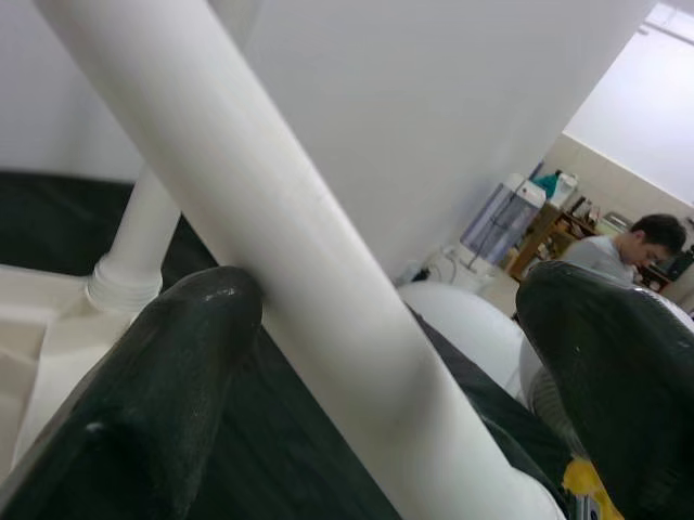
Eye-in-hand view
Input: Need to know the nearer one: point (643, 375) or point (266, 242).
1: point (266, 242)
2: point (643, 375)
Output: 2
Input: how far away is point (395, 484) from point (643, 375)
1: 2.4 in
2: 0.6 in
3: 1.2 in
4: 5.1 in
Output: 1
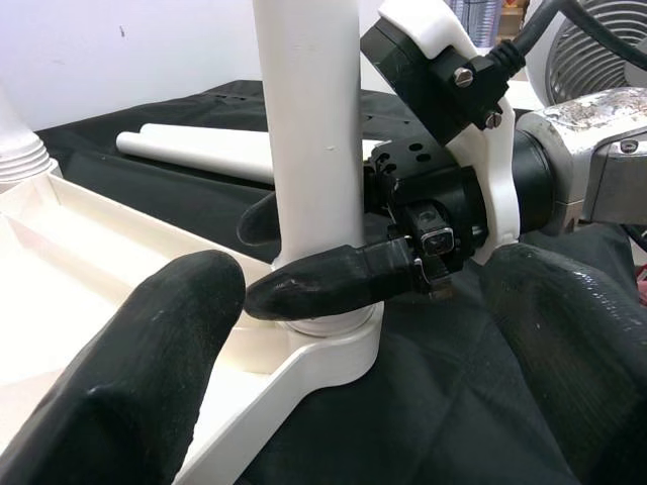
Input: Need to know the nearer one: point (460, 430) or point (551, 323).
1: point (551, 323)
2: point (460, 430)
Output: 1
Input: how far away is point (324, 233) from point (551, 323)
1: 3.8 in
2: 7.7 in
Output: 1
